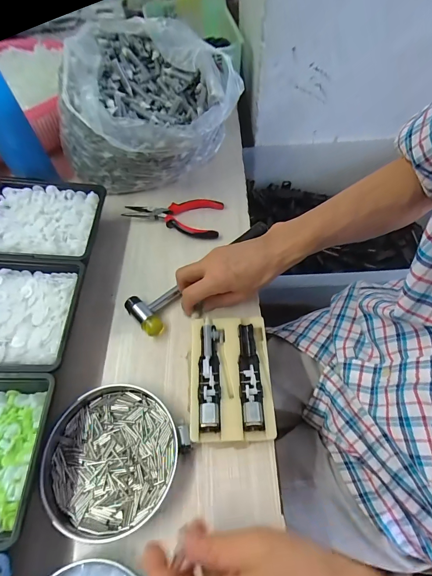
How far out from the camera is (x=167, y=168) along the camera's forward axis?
0.477 meters

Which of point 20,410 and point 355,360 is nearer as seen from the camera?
point 20,410

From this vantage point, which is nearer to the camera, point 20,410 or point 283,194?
point 20,410

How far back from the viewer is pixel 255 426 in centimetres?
31.5

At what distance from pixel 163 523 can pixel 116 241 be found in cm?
38.0

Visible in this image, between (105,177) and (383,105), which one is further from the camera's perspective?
(383,105)

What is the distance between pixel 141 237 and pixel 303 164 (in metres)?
0.455

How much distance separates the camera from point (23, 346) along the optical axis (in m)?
0.353

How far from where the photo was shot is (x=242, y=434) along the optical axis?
1.032ft

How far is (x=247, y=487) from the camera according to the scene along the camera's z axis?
30.9 centimetres

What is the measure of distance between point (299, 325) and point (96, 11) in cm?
117.8

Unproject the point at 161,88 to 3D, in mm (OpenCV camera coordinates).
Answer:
(-83, -305, 472)

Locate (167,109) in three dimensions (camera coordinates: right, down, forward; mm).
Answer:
(-74, -269, 467)

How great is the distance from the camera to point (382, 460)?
36.6 cm

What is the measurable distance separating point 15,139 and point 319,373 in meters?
0.568

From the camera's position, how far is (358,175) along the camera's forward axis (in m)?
0.761

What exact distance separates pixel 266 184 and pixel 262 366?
0.535 metres

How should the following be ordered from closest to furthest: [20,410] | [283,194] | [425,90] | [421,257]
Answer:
[421,257], [20,410], [425,90], [283,194]

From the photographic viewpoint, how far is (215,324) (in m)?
0.383

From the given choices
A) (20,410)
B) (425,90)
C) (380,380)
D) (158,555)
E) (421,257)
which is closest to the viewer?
(158,555)

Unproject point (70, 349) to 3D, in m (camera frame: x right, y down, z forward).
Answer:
(-0.173, 0.073, 0.368)

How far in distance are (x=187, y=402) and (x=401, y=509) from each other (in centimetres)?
26.9

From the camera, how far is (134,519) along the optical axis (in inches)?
11.50
